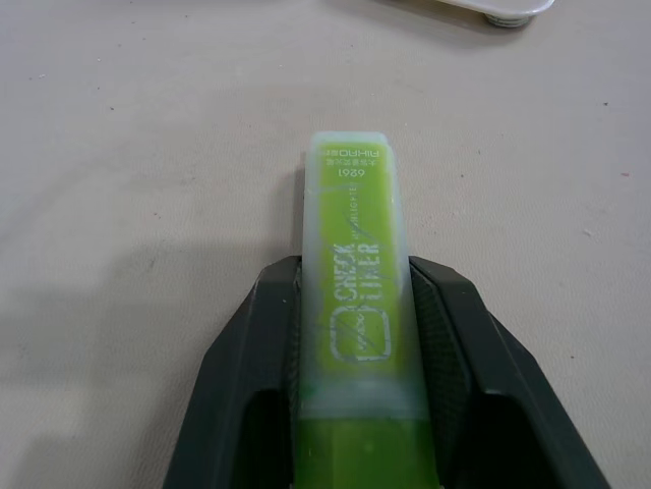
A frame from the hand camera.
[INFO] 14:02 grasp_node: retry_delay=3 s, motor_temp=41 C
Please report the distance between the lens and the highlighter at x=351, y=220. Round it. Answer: 0.10 m
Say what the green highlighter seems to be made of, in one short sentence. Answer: The highlighter seems to be made of plastic.
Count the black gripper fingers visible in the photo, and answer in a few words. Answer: Two black fingers.
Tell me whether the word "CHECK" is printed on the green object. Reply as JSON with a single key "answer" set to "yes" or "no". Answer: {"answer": "yes"}
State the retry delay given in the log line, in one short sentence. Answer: The retry delay is 3 s.
